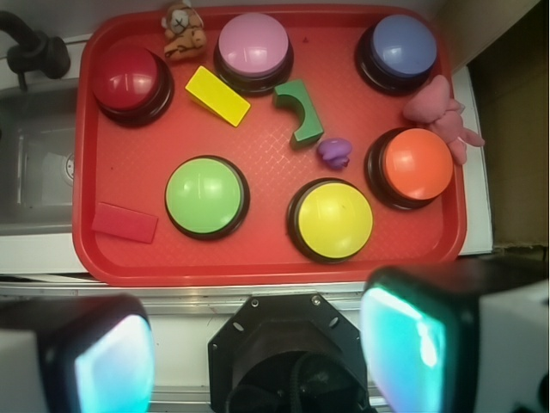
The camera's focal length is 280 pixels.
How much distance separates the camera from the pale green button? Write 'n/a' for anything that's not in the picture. 260 millimeters
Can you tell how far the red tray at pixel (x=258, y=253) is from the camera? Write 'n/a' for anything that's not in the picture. 290 millimeters
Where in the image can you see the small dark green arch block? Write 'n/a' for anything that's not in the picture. (x=300, y=117)
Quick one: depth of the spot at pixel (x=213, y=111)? 289 millimeters
